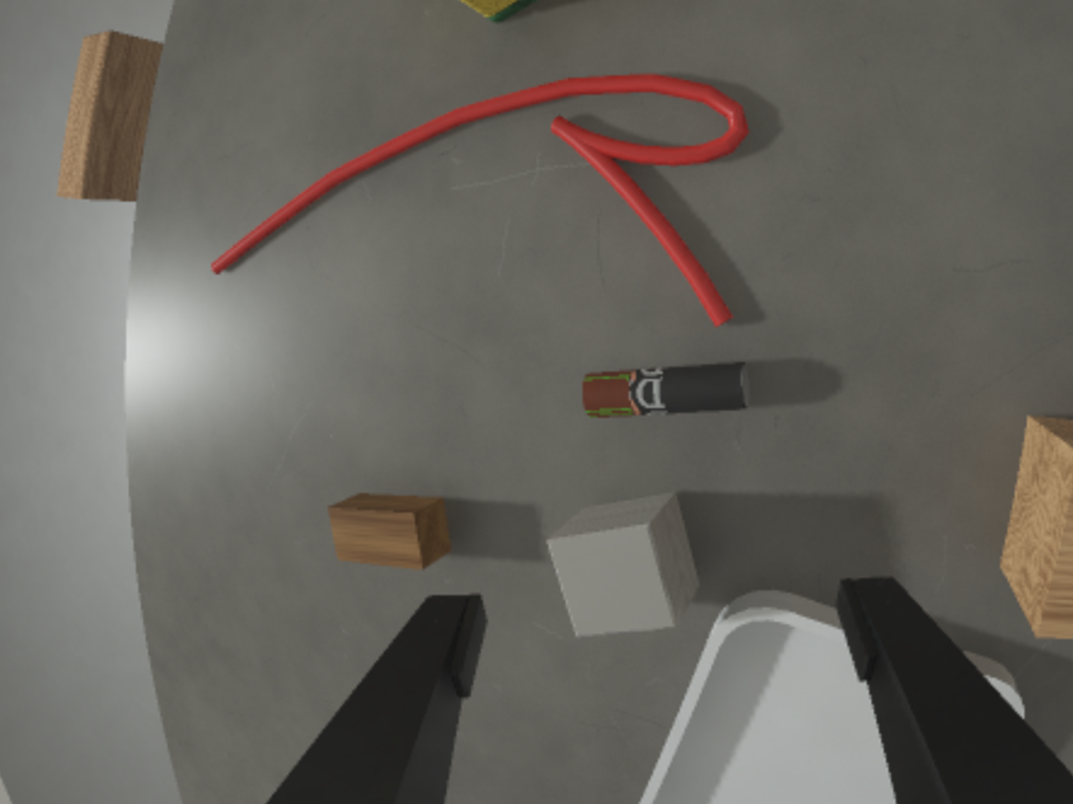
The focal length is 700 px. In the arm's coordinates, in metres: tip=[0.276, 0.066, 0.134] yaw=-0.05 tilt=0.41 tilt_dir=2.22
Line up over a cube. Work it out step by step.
Cube: pixel (625, 567)
Spot straight below the gripper: (748, 452)
Error right in the image: about -0.032 m
Error up in the image: about -0.028 m
Image right, in the arm's axes = (cos(yaw), sin(yaw)) = (cos(-0.05), sin(-0.05)) = (0.999, -0.050)
Image up, in the arm's axes = (-sin(yaw), cos(yaw)) = (0.050, 0.999)
Move = error right * image right + error up * image up = -0.032 * (0.999, -0.050) + (-0.028) * (0.050, 0.999) = (-0.033, -0.026) m
Target = tip + move = (0.276, 0.066) + (-0.033, -0.026) = (0.243, 0.040) m
Distance to move = sqrt((-0.033)^2 + (-0.026)^2) = 0.042 m
Lined up before the move (within 0.02 m)? 0.042 >= 0.02, so no
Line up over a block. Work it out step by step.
Block: pixel (389, 530)
Spot straight below the gripper: (748, 452)
Error right in the image: about -0.126 m
Error up in the image: about -0.028 m
Image right, in the arm's axes = (cos(yaw), sin(yaw)) = (cos(-0.05), sin(-0.05)) = (0.999, -0.050)
Image up, in the arm's axes = (-sin(yaw), cos(yaw)) = (0.050, 0.999)
Move = error right * image right + error up * image up = -0.126 * (0.999, -0.050) + (-0.028) * (0.050, 0.999) = (-0.127, -0.022) m
Target = tip + move = (0.276, 0.066) + (-0.127, -0.022) = (0.149, 0.044) m
Distance to move = sqrt((-0.127)^2 + (-0.022)^2) = 0.129 m
Lined up before the move (within 0.02 m)? 0.129 >= 0.02, so no
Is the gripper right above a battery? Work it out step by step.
Battery: pixel (666, 389)
Spot straight below the gripper: (748, 452)
Error right in the image: about -0.023 m
Error up in the image: about 0.022 m
Image right, in the arm's axes = (cos(yaw), sin(yaw)) = (cos(-0.05), sin(-0.05)) = (0.999, -0.050)
Image up, in the arm's axes = (-sin(yaw), cos(yaw)) = (0.050, 0.999)
Move = error right * image right + error up * image up = -0.023 * (0.999, -0.050) + 0.022 * (0.050, 0.999) = (-0.022, 0.023) m
Target = tip + move = (0.276, 0.066) + (-0.022, 0.023) = (0.254, 0.089) m
Distance to move = sqrt((-0.022)^2 + 0.023^2) = 0.032 m
Lined up (within 0.02 m)? 0.032 >= 0.02, so no
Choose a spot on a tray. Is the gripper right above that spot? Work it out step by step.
Tray: pixel (778, 783)
Spot straight below the gripper: (748, 452)
Error right in the image: about 0.013 m
Error up in the image: about -0.128 m
Image right, in the arm's axes = (cos(yaw), sin(yaw)) = (cos(-0.05), sin(-0.05)) = (0.999, -0.050)
Image up, in the arm's axes = (-sin(yaw), cos(yaw)) = (0.050, 0.999)
Move = error right * image right + error up * image up = 0.013 * (0.999, -0.050) + (-0.128) * (0.050, 0.999) = (0.007, -0.129) m
Target = tip + move = (0.276, 0.066) + (0.007, -0.129) = (0.283, -0.063) m
Distance to move = sqrt(0.007^2 + (-0.129)^2) = 0.129 m
Lined up (within 0.02 m)? 0.129 >= 0.02, so no
